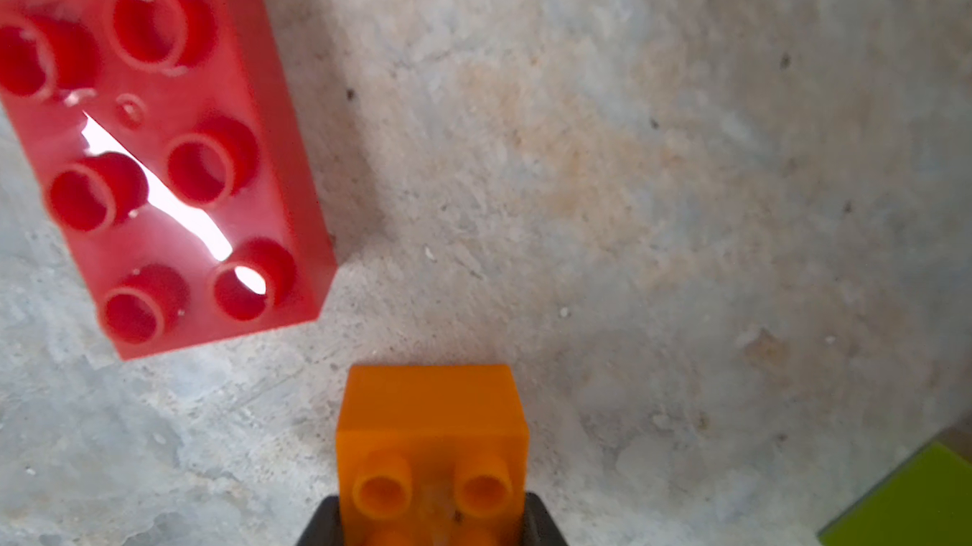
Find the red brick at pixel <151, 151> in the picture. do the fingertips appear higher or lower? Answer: lower
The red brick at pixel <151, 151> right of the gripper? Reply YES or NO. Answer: NO
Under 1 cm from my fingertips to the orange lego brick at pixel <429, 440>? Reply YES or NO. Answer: NO
